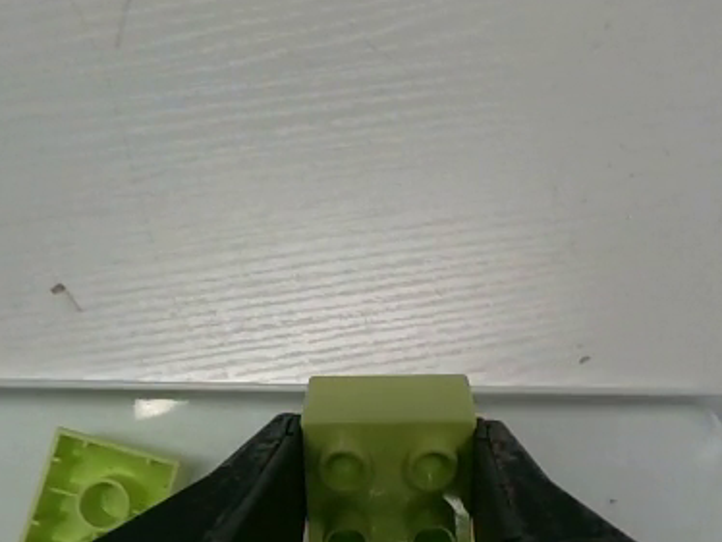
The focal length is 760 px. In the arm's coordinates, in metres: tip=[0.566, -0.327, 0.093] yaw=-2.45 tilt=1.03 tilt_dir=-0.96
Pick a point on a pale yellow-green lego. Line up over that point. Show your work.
Pale yellow-green lego: pixel (388, 471)
Going straight down, the gripper lands at: (390, 435)
Error right in the picture ≈ -0.002 m
Error up in the picture ≈ -0.007 m
Picture right, in the arm's axes = (cos(yaw), sin(yaw)) = (cos(-2.45), sin(-2.45)) = (-0.770, -0.638)
Picture up, in the arm's axes = (-sin(yaw), cos(yaw)) = (0.638, -0.770)
Move = error right * picture right + error up * picture up = -0.002 * (-0.770, -0.638) + (-0.007) * (0.638, -0.770) = (-0.003, 0.007) m
Target = tip + move = (0.566, -0.327) + (-0.003, 0.007) = (0.563, -0.320) m
Length of the move = sqrt((-0.003)^2 + 0.007^2) = 0.008 m
Lined up to begin with (within 0.02 m)? 0.008 < 0.02, so yes
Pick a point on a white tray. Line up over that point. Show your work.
White tray: pixel (665, 460)
Going straight down, the gripper lands at: (390, 435)
Error right in the picture ≈ 0.086 m
Error up in the picture ≈ -0.005 m
Picture right, in the arm's axes = (cos(yaw), sin(yaw)) = (cos(-2.45), sin(-2.45)) = (-0.770, -0.638)
Picture up, in the arm's axes = (-sin(yaw), cos(yaw)) = (0.638, -0.770)
Move = error right * picture right + error up * picture up = 0.086 * (-0.770, -0.638) + (-0.005) * (0.638, -0.770) = (-0.069, -0.051) m
Target = tip + move = (0.566, -0.327) + (-0.069, -0.051) = (0.497, -0.378) m
Length of the move = sqrt((-0.069)^2 + (-0.051)^2) = 0.086 m
Lined up to begin with (within 0.02 m)? 0.086 >= 0.02, so no
